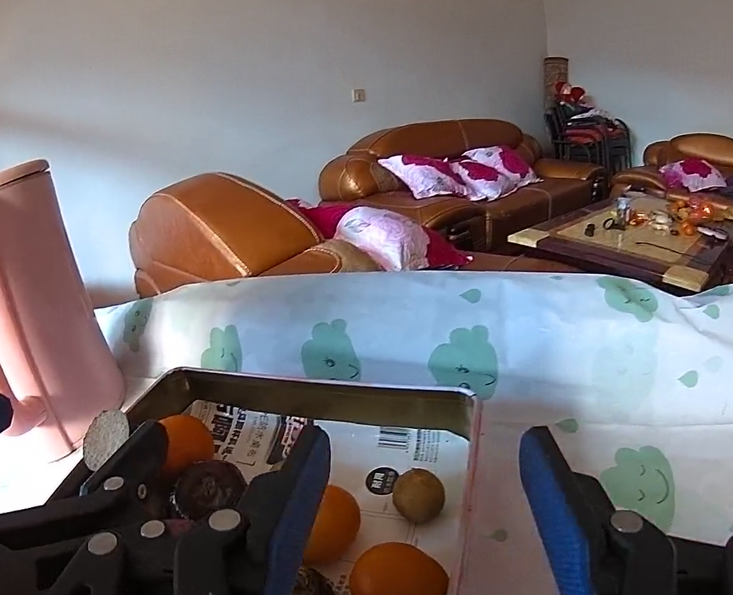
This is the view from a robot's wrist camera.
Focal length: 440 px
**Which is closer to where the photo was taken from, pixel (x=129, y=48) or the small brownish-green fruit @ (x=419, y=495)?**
The small brownish-green fruit @ (x=419, y=495)

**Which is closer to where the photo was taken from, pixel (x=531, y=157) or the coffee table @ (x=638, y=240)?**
The coffee table @ (x=638, y=240)

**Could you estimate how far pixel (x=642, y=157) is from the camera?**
About 341.6 centimeters

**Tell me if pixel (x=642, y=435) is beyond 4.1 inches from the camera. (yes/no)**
Yes

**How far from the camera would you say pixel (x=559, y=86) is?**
About 362.1 centimeters

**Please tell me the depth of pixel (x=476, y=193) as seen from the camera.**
About 245.7 centimeters

